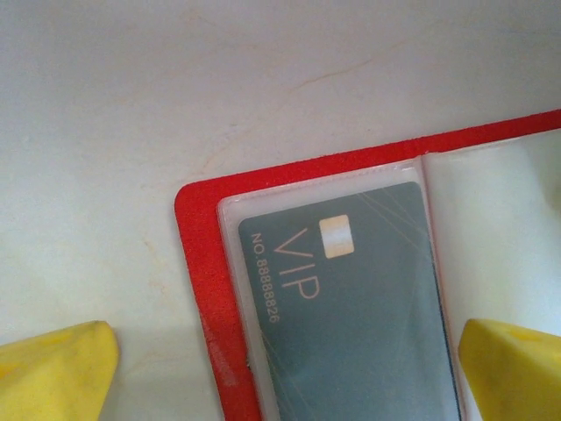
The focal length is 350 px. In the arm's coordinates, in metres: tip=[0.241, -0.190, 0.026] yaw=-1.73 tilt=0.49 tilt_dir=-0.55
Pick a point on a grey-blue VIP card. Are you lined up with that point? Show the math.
Grey-blue VIP card: at (351, 317)
Spot straight below the gripper: (281, 328)
Gap right in the image ~ 0.021 m
Gap up in the image ~ 0.002 m
Image right, in the arm's axes = (cos(yaw), sin(yaw)) = (cos(-1.73), sin(-1.73)) = (-0.159, -0.987)
Image up, in the arm's axes = (-sin(yaw), cos(yaw)) = (0.987, -0.159)
Move = gap right * image right + gap up * image up = 0.021 * (-0.159, -0.987) + 0.002 * (0.987, -0.159) = (-0.001, -0.021) m
New position = tip + move = (0.241, -0.190) + (-0.001, -0.021) = (0.240, -0.211) m
Distance to move = sqrt((-0.001)**2 + (-0.021)**2) = 0.021 m
Lined up (within 0.02 m)? 0.021 >= 0.02, so no
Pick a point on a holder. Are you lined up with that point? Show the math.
Holder: at (197, 254)
Spot straight below the gripper: (281, 328)
Gap right in the image ~ -0.024 m
Gap up in the image ~ 0.023 m
Image right, in the arm's axes = (cos(yaw), sin(yaw)) = (cos(-1.73), sin(-1.73)) = (-0.159, -0.987)
Image up, in the arm's axes = (-sin(yaw), cos(yaw)) = (0.987, -0.159)
Move = gap right * image right + gap up * image up = -0.024 * (-0.159, -0.987) + 0.023 * (0.987, -0.159) = (0.027, 0.020) m
New position = tip + move = (0.241, -0.190) + (0.027, 0.020) = (0.268, -0.170) m
Distance to move = sqrt(0.027**2 + 0.020**2) = 0.034 m
Lined up (within 0.02 m)? 0.034 >= 0.02, so no
